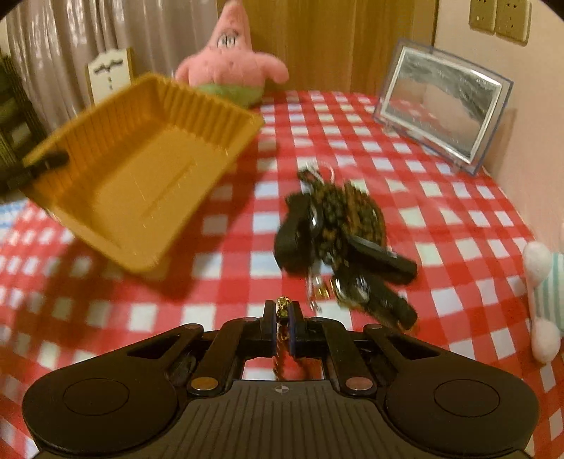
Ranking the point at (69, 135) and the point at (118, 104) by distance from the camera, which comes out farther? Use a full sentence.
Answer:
Of the point at (69, 135) and the point at (118, 104), the one farther from the camera is the point at (118, 104).
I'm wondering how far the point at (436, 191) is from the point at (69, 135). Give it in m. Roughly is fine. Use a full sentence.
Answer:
The vector from the point at (69, 135) to the point at (436, 191) has a length of 0.48 m.
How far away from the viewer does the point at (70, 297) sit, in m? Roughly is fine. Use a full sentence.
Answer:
As far as I can tell, the point at (70, 297) is 0.21 m from the camera.
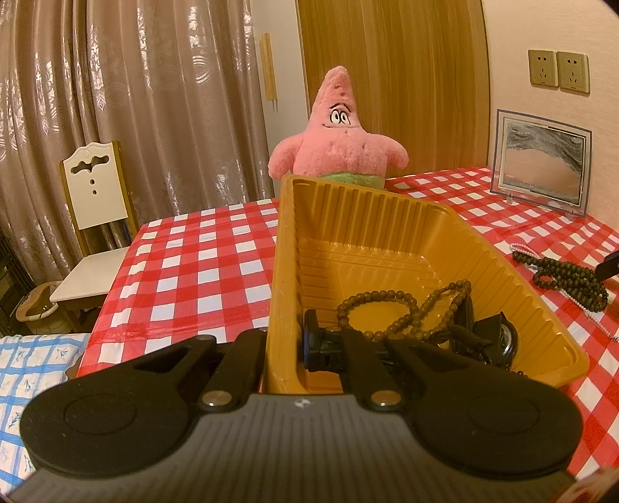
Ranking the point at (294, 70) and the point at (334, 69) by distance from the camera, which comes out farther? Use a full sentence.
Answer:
Of the point at (294, 70) and the point at (334, 69), the one farther from the camera is the point at (294, 70).
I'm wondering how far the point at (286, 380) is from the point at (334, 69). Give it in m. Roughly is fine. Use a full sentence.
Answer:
The vector from the point at (334, 69) to the point at (286, 380) has a length of 0.49 m.
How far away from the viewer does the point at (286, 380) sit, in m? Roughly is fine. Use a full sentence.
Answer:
As far as I can tell, the point at (286, 380) is 0.08 m from the camera.
